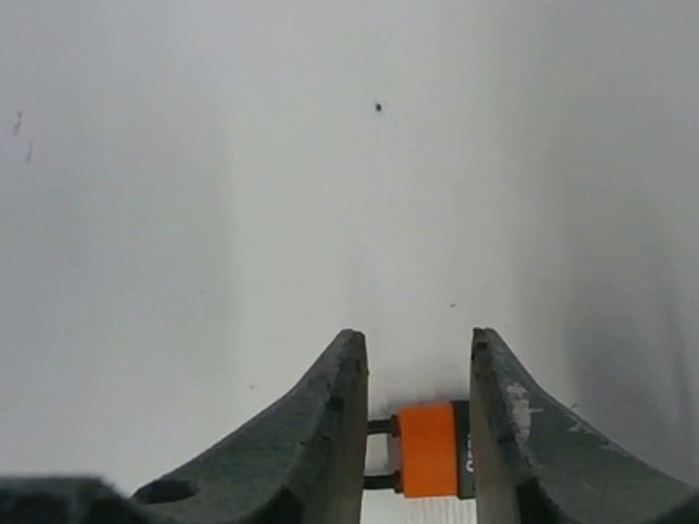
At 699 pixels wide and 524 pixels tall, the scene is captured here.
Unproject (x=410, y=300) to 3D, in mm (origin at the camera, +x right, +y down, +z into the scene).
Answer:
(32, 20, 376)

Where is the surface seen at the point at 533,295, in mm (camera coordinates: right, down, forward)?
(97, 18, 381)

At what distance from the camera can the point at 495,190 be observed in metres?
0.390

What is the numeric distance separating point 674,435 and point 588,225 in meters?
0.120

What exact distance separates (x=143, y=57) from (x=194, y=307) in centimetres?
13.1

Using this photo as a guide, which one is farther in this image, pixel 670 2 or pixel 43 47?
pixel 670 2

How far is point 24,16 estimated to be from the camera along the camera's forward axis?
1.269ft

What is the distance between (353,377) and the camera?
124mm

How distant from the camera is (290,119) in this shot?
0.388m

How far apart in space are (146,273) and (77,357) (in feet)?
0.162

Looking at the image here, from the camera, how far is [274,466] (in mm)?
85

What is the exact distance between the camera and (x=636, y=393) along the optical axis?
0.376 m

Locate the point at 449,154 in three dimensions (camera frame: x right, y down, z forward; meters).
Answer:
(0.054, -0.057, 0.391)

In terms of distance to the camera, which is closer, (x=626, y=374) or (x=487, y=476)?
(x=487, y=476)

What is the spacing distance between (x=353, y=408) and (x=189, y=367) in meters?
0.254

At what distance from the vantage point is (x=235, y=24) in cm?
39.5

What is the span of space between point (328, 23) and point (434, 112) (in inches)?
2.93

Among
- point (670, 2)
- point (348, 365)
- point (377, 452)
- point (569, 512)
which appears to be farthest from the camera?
point (670, 2)

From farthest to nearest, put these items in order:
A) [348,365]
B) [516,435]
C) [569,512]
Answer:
1. [348,365]
2. [516,435]
3. [569,512]

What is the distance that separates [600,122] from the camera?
401 mm

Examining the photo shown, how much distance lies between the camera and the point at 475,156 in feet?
1.286

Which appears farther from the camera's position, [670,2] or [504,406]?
[670,2]

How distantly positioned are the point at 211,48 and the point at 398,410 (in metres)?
0.209
